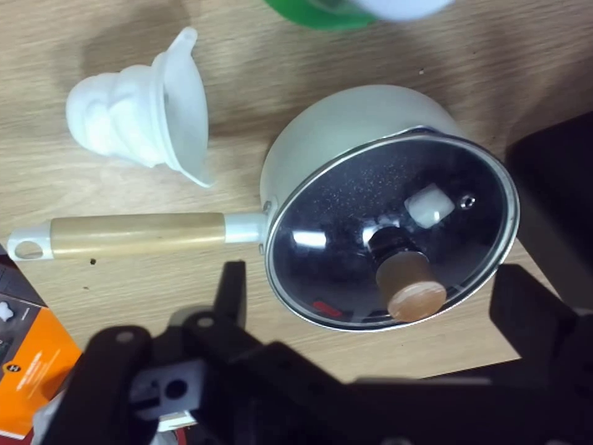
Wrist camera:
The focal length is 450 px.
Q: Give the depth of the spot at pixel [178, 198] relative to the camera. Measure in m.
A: 0.356m
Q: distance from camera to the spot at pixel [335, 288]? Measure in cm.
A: 31.3cm
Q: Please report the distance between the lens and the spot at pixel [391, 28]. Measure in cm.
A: 29.7cm
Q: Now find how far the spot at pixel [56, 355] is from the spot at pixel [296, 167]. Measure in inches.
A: 22.5in
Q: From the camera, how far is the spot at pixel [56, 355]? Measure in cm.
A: 66.1cm
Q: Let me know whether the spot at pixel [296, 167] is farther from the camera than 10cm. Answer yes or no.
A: yes
